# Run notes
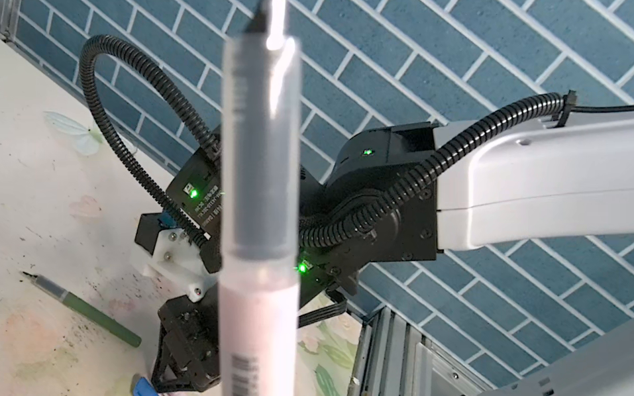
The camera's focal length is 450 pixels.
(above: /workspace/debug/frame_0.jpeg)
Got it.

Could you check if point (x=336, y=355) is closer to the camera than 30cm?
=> nope
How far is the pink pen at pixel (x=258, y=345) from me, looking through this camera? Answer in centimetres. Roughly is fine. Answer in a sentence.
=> It's about 6cm away.
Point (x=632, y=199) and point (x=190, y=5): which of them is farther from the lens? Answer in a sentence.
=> That would be point (x=190, y=5).
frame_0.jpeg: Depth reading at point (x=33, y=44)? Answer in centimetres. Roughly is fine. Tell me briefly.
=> Roughly 68cm.
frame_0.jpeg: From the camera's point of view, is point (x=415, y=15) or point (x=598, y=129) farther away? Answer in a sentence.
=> Point (x=415, y=15) is more distant.
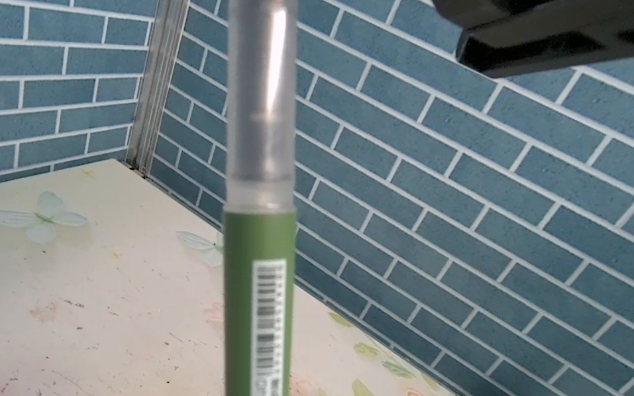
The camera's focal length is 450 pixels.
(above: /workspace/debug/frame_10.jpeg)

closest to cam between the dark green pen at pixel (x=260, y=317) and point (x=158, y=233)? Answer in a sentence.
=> The nearer one is the dark green pen at pixel (x=260, y=317).
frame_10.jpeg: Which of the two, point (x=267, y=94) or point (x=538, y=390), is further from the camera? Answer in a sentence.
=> That's point (x=538, y=390).
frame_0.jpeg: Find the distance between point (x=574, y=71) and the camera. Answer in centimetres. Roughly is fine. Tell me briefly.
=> Maybe 55cm.
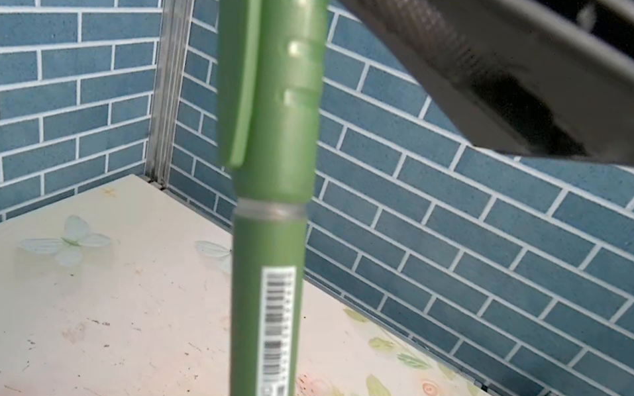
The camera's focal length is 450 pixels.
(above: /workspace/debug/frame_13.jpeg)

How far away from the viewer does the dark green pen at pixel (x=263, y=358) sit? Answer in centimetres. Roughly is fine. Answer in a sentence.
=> I'd estimate 7cm.
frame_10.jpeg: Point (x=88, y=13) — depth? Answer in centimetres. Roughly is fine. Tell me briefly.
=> Roughly 58cm from the viewpoint.
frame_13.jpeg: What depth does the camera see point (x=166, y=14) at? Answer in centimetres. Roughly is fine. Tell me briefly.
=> Close to 71cm.
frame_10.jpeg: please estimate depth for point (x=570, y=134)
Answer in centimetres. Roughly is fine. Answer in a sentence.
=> I'd estimate 57cm.
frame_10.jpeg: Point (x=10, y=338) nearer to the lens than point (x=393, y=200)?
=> yep
